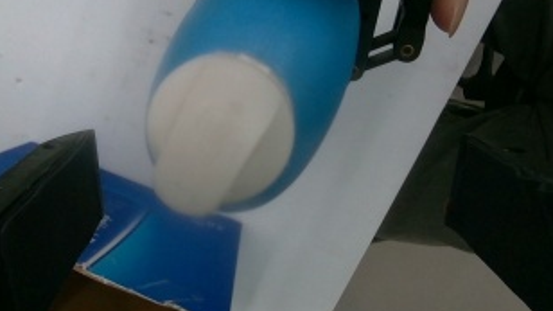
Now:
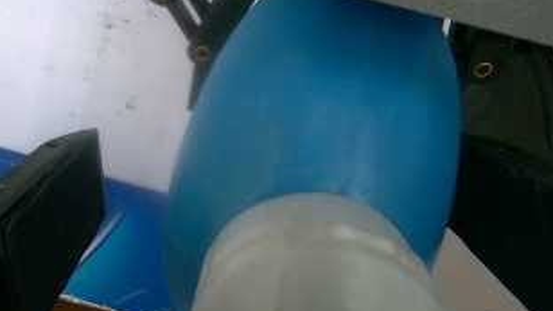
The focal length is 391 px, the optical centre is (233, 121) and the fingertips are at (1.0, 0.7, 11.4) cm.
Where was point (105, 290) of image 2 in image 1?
[132, 275]
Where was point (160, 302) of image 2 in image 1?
[180, 293]
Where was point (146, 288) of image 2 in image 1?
[167, 279]
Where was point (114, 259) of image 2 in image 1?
[139, 250]
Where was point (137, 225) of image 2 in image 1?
[159, 224]
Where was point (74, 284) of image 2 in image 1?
[104, 268]
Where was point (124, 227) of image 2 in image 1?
[148, 224]
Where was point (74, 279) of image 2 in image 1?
[103, 264]
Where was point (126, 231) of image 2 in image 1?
[149, 228]
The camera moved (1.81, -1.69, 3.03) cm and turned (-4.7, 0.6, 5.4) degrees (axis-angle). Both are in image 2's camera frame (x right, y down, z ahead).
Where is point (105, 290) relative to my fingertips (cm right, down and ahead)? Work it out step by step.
Same point in image 1: (132, 275)
Lens distortion: small
With the camera's turn undone = (132, 275) rotated by (4.7, -0.6, -5.4) degrees = (144, 248)
Disparity in y = 248 - 290 = -42 px
Pixels from centre = 248 - 121 = 127 px
Depth = (focal length * move down - pixels from centre * move ahead) / disparity = (391 * (-1.69) - 127 * 3.03) / (-42) = (-660.79 - 384.81) / (-42) = -1045.6 / (-42) = 24.9 cm
Right of the camera = (x - centre x) * depth / focal length = (105 - 233) * 24.9 / 391 = -8.2 cm
Down from the camera = (y - centre y) * depth / focal length = (290 - 121) * 24.9 / 391 = 10.8 cm
From the fingertips = (right, down, depth) - fingertips = (-8.2, 10.8, 24.9) - (1.0, 0.7, 11.4) = (-9.2, 10.1, 13.5) cm
Is that point where the fingertips would close? no
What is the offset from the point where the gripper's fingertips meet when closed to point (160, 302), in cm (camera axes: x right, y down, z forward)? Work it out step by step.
Same point in image 1: (180, 293)
Lens distortion: small
With the camera's turn undone = (180, 293) rotated by (4.7, -0.6, -5.4) degrees = (192, 260)
Disparity in y = 260 - 302 = -42 px
Pixels from centre = 260 - 121 = 139 px
Depth = (focal length * move down - pixels from centre * move ahead) / disparity = (391 * (-1.69) - 139 * 3.03) / (-42) = (-660.79 - 421.17) / (-42) = -1081.96 / (-42) = 25.8 cm
Right of the camera = (x - centre x) * depth / focal length = (160 - 233) * 25.8 / 391 = -4.8 cm
Down from the camera = (y - centre y) * depth / focal length = (302 - 121) * 25.8 / 391 = 11.9 cm
From the fingertips = (right, down, depth) - fingertips = (-4.8, 11.9, 25.8) - (1.0, 0.7, 11.4) = (-5.8, 11.2, 14.4) cm
Is that point where the fingertips would close? no
